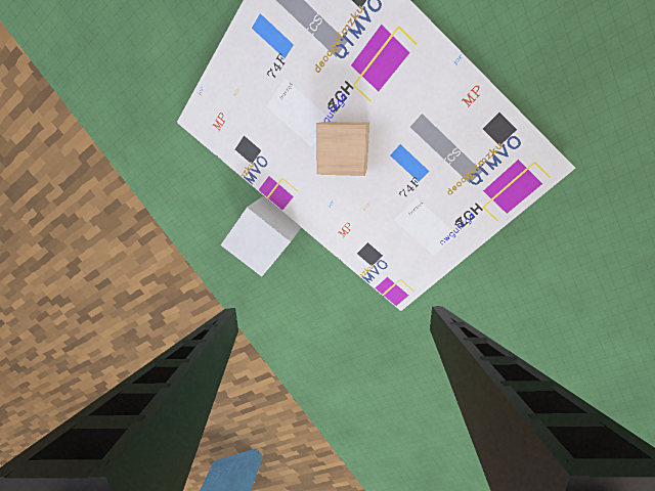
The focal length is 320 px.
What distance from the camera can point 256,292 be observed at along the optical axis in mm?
318

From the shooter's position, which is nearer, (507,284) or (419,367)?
(507,284)

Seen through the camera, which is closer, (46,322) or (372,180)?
(372,180)

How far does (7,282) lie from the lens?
1.280 meters

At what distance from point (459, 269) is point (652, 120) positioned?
16.0cm

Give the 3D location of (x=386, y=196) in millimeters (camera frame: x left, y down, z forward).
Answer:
(-46, -38, 249)

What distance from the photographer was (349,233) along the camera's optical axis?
0.265 meters

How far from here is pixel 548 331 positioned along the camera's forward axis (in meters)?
0.283

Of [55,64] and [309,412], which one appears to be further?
[309,412]

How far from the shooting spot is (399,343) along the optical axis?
0.313m

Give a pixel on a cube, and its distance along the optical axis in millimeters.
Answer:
[342, 148], 209 millimeters

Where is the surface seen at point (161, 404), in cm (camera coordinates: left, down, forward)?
(3.7, 3.5, 7.1)

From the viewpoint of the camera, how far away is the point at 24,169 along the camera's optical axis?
1.065m

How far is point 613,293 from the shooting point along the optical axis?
261 mm

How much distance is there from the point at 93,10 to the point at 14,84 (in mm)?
1084

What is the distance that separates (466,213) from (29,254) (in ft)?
5.121

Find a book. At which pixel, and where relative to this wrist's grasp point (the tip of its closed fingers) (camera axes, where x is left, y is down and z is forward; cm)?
(420, 134), offset (-6.4, -10.8, 10.2)

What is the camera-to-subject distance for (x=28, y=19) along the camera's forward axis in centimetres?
25.5

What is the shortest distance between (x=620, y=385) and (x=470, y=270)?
18.0cm
